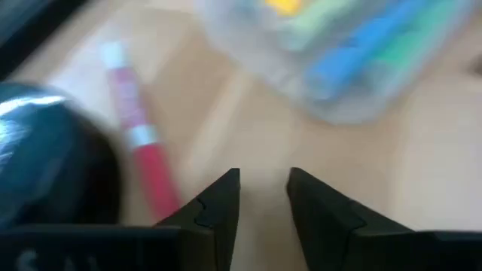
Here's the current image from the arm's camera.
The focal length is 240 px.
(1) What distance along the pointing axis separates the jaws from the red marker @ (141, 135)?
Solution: 17 millimetres.
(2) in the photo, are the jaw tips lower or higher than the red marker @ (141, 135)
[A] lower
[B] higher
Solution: A
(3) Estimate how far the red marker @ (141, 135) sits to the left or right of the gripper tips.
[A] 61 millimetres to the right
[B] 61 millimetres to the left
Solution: B
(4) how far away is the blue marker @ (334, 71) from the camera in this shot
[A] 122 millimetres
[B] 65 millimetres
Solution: A
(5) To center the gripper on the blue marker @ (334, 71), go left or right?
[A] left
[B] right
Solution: B
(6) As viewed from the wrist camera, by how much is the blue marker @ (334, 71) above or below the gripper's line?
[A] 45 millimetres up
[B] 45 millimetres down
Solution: A
